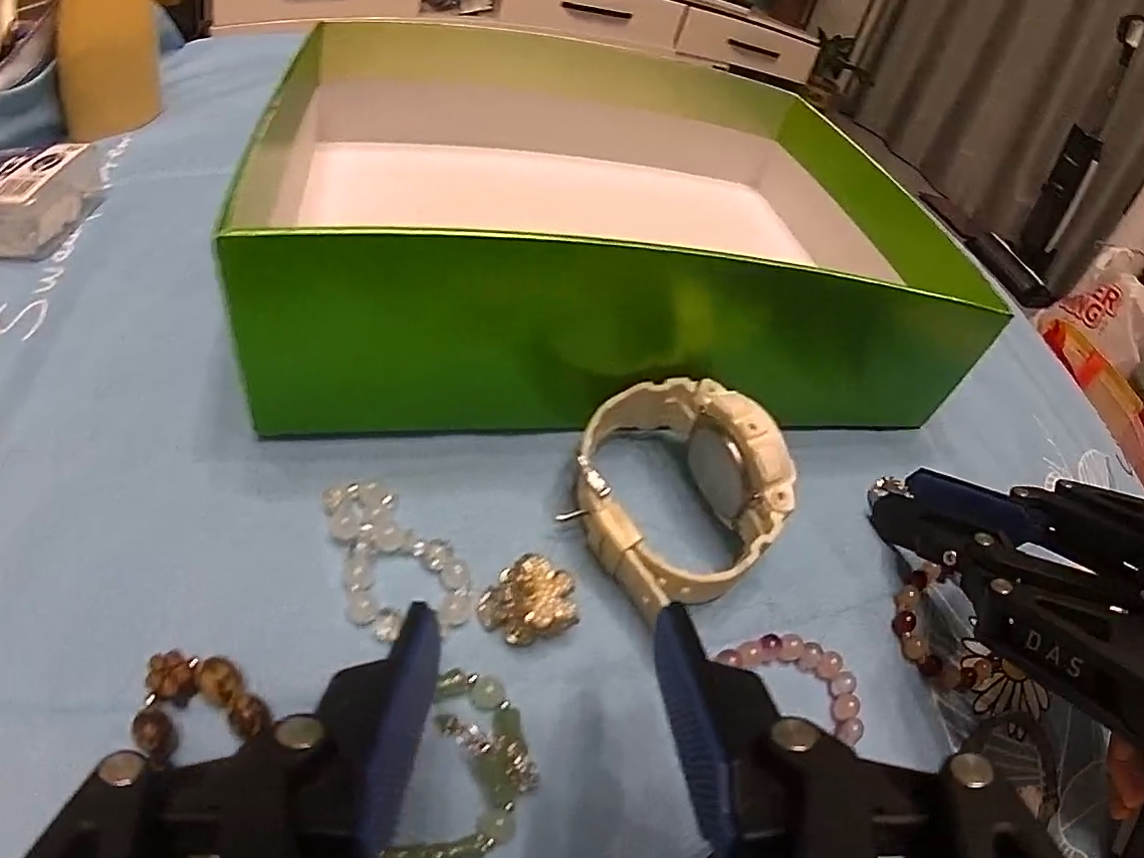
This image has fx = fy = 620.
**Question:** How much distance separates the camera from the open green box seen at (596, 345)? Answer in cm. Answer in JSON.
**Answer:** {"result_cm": 17.0}

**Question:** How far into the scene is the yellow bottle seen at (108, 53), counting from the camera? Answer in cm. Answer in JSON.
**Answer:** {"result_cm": 23.5}

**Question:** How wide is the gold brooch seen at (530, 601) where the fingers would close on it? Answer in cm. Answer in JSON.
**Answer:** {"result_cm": 2.2}

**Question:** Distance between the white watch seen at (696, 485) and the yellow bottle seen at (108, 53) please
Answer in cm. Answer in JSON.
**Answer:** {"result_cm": 39.6}

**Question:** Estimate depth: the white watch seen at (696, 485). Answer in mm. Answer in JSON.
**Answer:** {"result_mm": 200}

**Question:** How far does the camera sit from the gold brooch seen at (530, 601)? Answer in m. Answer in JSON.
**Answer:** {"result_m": 0.152}

